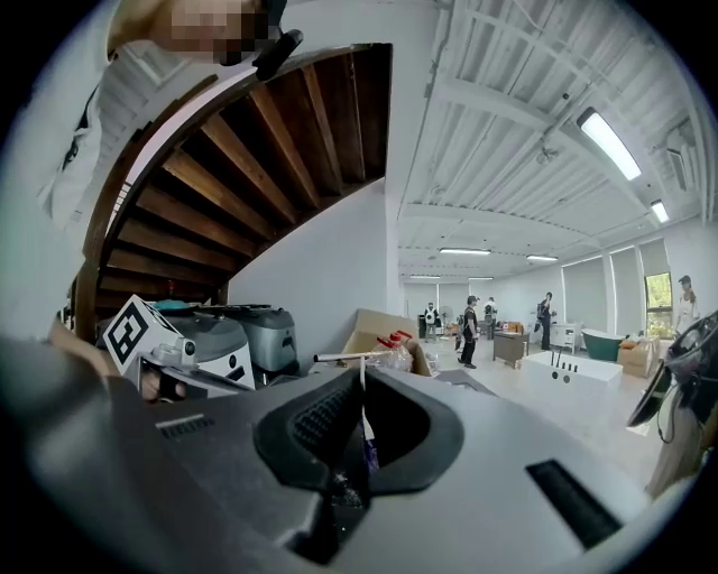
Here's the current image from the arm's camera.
I need to know which of the point at (x=403, y=218) and the point at (x=283, y=343) is farther from the camera. Use a full sentence. In this photo, of the point at (x=403, y=218) and the point at (x=283, y=343), the more distant one is the point at (x=403, y=218).
distance camera the point at (x=385, y=241)
A rough figure will do. Use a full sentence. The camera sees the point at (x=385, y=241) at a depth of 1.7 m.
Please report the distance between the lens and the point at (x=357, y=339). A rough figure will do. Use a full sentence. The point at (x=357, y=339) sits 1.3 m from the camera.
Please tell me the depth of the point at (x=267, y=357) as seen from the camera. A rough figure will do. Use a full sentence. The point at (x=267, y=357) lies at roughly 1.0 m from the camera.
Determine whether the point at (x=285, y=369) is positioned at a distance of less than 0.82 m from the camera. Yes or no? No
Find the distance between the point at (x=385, y=241) and the point at (x=403, y=218). A rough figure will do. Use a full sentence. The distance separating the point at (x=385, y=241) and the point at (x=403, y=218) is roughly 1.0 m.
In this photo, does the point at (x=291, y=286) lie less than 3.2 m from the point the shot was taken from? Yes or no? Yes
The point at (x=291, y=286) from the point at (x=283, y=343), distance? A rough figure will do. Use a full sentence. The direct distance between the point at (x=291, y=286) and the point at (x=283, y=343) works out to 0.6 m.
